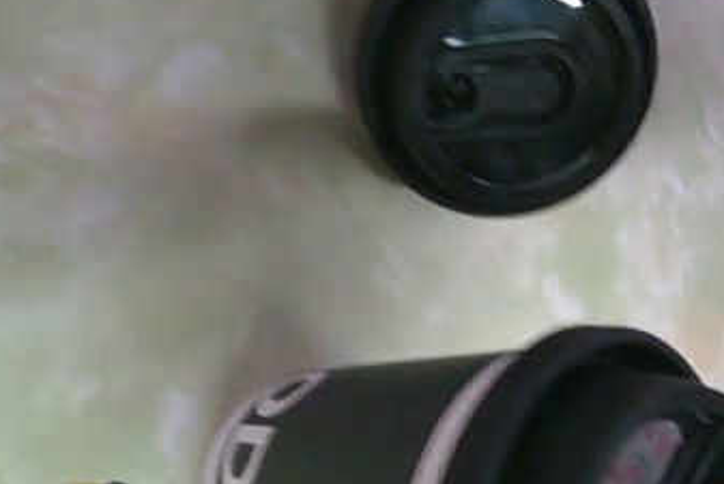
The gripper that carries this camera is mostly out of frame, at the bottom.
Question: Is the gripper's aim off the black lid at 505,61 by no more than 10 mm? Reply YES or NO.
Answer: NO

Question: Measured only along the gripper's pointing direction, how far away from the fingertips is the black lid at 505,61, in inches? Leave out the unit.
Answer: 6.1

